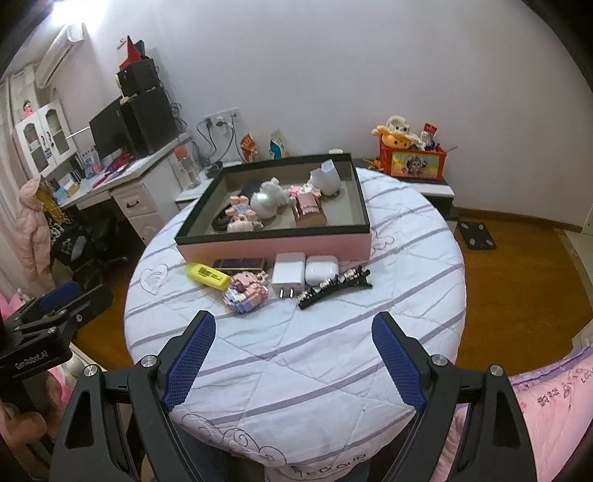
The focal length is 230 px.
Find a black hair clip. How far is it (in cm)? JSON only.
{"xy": [355, 278], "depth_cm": 26.2}
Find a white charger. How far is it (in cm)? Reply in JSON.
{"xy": [289, 266], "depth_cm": 29.3}
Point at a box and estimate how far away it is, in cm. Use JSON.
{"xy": [344, 238], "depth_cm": 28.1}
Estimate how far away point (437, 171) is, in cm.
93.0
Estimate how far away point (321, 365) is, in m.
0.211
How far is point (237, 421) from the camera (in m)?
0.180
